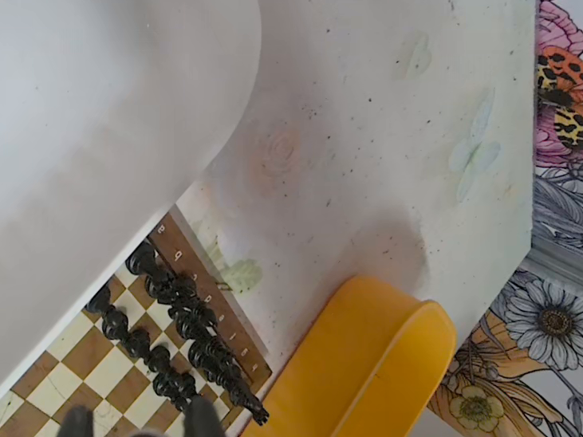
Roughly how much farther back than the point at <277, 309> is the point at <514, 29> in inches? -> ~4.4 inches
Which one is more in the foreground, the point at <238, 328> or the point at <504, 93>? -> the point at <238, 328>
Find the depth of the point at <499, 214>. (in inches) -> ~30.2 inches
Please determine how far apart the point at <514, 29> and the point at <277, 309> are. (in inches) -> ~13.6 inches
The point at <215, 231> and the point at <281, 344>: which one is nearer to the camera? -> the point at <215, 231>
